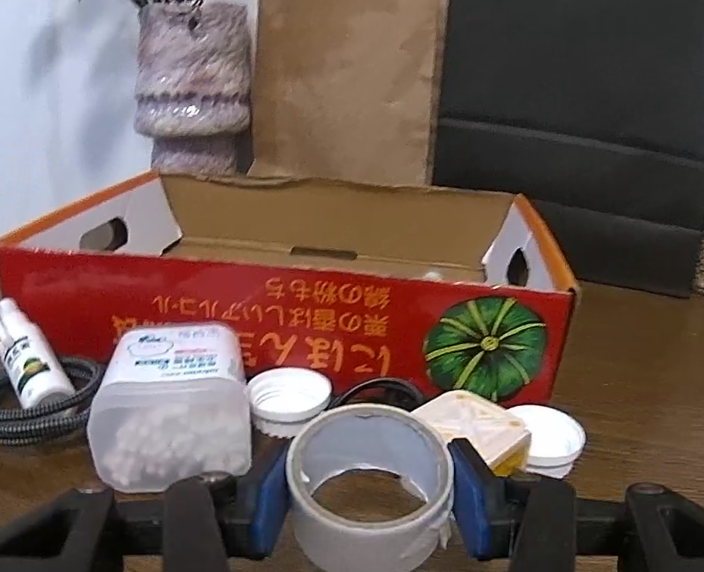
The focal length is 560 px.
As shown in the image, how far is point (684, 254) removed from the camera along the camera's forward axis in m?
0.438

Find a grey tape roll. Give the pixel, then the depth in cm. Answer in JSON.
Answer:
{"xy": [370, 504], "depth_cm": 21.5}

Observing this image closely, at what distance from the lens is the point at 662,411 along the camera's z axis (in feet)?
0.922

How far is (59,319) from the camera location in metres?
0.299

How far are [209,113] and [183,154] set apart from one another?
5.5 cm

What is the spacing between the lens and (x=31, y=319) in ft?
0.997

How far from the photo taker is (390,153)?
1.788 ft

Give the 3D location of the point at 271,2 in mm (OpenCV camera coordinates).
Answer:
(-90, -314, 564)

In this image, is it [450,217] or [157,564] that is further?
[450,217]

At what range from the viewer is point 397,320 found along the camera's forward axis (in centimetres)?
26.4

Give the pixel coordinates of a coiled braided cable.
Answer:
(14, 413)

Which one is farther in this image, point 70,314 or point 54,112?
point 54,112

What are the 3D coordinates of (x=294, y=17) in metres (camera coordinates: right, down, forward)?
(-0.063, -0.288, 0.555)

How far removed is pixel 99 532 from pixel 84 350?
26.2cm

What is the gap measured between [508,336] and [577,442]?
0.196 ft

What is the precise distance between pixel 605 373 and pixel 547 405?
0.061 m

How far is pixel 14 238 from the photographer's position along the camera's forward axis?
0.304 meters

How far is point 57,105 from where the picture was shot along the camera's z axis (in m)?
0.751

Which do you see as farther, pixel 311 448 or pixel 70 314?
pixel 70 314

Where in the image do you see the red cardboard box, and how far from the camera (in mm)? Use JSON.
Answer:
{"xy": [286, 318], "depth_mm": 273}

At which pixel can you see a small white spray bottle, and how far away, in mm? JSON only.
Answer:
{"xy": [25, 356], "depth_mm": 246}
